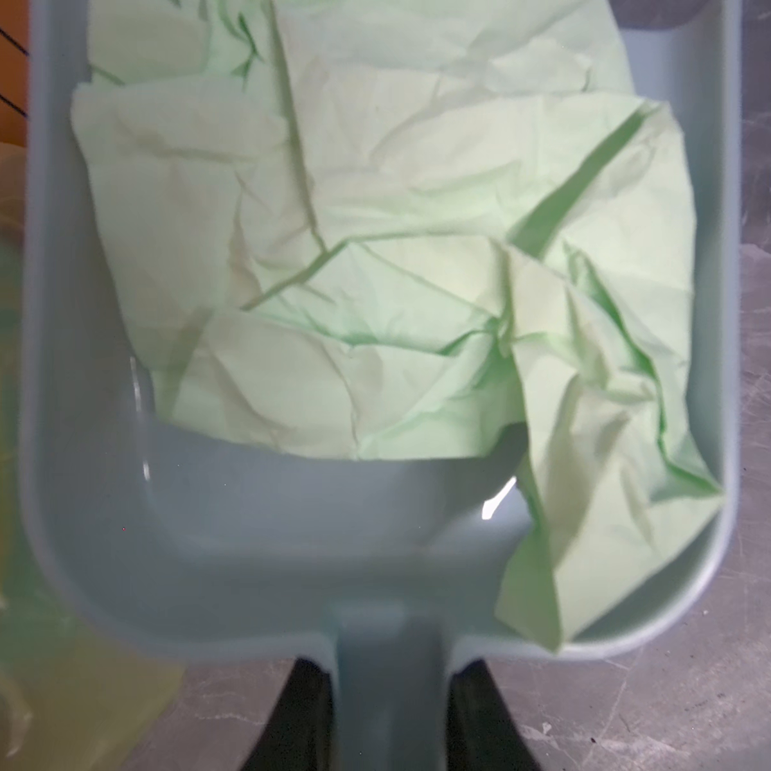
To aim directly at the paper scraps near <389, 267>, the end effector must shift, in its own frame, up.
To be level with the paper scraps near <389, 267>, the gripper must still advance 1.7 cm.
